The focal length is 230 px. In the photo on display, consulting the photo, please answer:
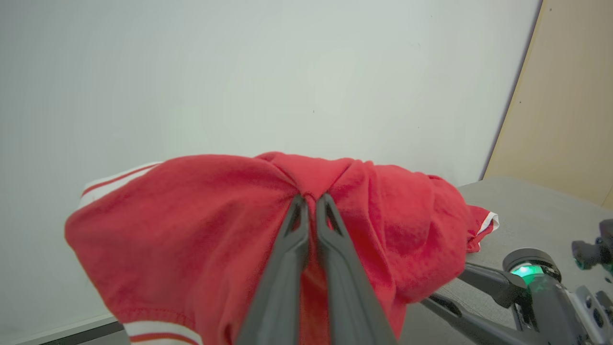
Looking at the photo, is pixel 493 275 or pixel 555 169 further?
pixel 555 169

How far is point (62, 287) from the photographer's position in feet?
1.651

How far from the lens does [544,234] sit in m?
0.596

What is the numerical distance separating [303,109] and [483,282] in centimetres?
60.1

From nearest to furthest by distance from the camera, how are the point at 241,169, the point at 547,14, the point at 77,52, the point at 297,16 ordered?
the point at 241,169
the point at 77,52
the point at 297,16
the point at 547,14

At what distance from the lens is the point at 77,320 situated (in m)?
0.542

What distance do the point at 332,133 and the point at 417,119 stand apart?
0.451 m

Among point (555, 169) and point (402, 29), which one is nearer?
point (402, 29)

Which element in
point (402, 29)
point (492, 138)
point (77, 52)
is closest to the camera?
point (77, 52)

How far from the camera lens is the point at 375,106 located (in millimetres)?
831

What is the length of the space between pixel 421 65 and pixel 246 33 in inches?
26.75

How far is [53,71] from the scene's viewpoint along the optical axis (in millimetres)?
388

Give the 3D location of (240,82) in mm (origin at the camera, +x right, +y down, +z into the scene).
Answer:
(-164, -248, 569)

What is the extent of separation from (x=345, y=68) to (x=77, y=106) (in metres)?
0.661

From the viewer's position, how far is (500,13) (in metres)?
1.043

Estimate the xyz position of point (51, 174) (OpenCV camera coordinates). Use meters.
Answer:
(-0.508, -0.018, 0.434)

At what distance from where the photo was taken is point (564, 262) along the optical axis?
489 millimetres

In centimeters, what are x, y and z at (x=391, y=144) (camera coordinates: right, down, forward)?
(34.1, -15.8, 94.7)

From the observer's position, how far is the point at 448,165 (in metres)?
1.263

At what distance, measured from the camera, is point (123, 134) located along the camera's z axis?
1.571 feet

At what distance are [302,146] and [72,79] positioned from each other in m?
0.536

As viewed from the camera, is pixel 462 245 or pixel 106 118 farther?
pixel 106 118

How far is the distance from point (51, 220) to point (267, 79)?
0.574m
